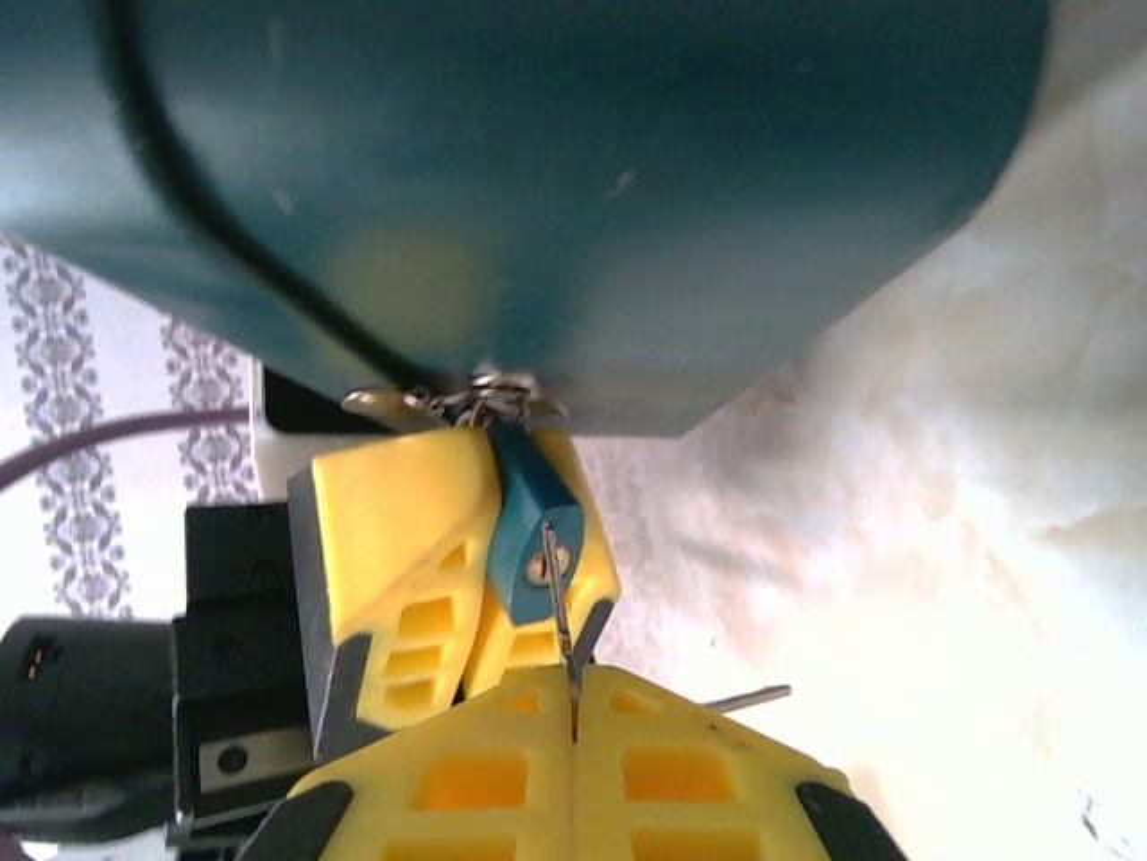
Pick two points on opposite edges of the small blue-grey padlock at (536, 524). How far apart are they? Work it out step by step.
True size: about 2.9 cm
Endpoints: (536, 445), (536, 621)
Apparent size = 621 - 445 = 176 px
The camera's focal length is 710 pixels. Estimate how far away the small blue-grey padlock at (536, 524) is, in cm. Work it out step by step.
Distance = focal length * true size / apparent size = 710 * 2.9 / 176 = 11.7 cm
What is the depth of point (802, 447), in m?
0.180
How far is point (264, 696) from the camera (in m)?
0.155
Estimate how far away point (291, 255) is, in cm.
6.7
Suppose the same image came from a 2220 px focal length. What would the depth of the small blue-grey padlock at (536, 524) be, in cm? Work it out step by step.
Distance = focal length * true size / apparent size = 2220 * 2.9 / 176 = 36.6 cm
